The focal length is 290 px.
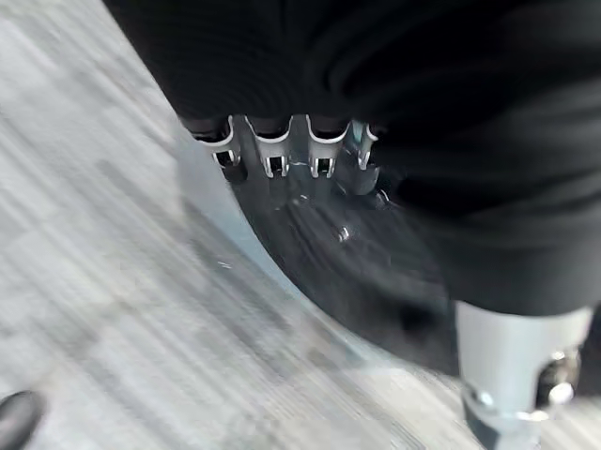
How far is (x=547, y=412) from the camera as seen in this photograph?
0.318 feet

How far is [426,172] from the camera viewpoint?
0.070 metres

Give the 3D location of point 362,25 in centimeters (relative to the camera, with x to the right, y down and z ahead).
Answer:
(0.9, -3.7, 5.0)

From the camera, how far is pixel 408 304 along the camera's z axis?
9.85 inches

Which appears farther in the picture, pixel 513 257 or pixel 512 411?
pixel 512 411

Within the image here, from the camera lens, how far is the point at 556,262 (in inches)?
2.72

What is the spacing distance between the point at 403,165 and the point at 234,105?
0.048 m

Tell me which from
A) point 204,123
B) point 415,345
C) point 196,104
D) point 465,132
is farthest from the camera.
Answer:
point 415,345

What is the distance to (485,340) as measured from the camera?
0.298 feet

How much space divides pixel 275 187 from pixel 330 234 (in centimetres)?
9.3

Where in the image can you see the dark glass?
[329, 254]

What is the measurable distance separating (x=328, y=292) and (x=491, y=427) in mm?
201

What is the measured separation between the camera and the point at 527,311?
7.9 centimetres

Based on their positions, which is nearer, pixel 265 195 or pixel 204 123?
pixel 204 123

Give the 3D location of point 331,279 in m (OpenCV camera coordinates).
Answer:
(0.024, 0.039, 0.298)

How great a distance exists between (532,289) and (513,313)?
0.011m

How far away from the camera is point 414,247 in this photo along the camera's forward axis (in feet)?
0.786

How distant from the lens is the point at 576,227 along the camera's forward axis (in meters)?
0.063
